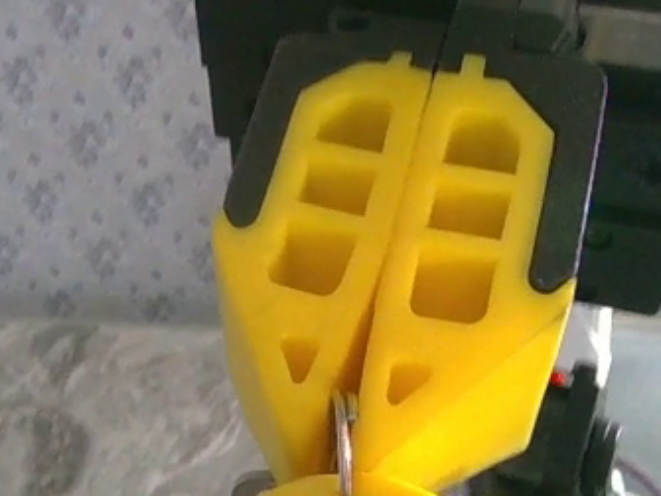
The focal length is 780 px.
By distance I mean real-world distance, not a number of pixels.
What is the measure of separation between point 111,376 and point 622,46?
0.629 m

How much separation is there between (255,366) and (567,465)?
376 mm

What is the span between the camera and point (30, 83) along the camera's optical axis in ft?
2.484

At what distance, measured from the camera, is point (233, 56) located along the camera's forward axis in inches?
6.00

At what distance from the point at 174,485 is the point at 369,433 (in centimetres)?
52.1

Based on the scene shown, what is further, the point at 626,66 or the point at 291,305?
the point at 626,66

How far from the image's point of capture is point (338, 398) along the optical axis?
0.318ft

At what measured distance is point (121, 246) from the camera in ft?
2.718

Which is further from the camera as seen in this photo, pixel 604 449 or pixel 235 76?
pixel 604 449

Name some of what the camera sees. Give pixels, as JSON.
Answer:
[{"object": "keyring", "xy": [342, 439]}]

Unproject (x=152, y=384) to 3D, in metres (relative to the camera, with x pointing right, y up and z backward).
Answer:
(-0.157, -0.120, -0.687)

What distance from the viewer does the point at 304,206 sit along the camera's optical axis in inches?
4.36

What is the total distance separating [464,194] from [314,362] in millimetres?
32

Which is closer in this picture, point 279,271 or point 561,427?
point 279,271

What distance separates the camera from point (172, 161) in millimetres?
780

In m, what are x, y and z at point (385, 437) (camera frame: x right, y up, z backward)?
(0.007, -0.023, -0.094)

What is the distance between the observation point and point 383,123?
120 mm

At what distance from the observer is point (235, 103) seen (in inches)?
6.35
